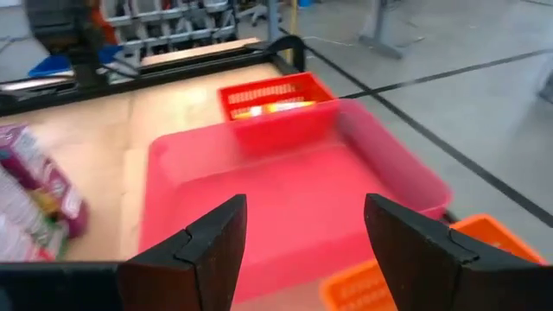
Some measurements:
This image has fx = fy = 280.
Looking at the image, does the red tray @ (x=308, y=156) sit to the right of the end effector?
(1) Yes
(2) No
1
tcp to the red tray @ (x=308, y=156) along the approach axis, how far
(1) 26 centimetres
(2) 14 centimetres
1
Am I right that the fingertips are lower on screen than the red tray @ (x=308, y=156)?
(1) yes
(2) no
1
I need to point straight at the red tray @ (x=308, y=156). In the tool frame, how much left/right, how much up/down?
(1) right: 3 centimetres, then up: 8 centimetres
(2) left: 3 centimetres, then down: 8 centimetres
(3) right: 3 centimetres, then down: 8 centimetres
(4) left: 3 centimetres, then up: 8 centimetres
3
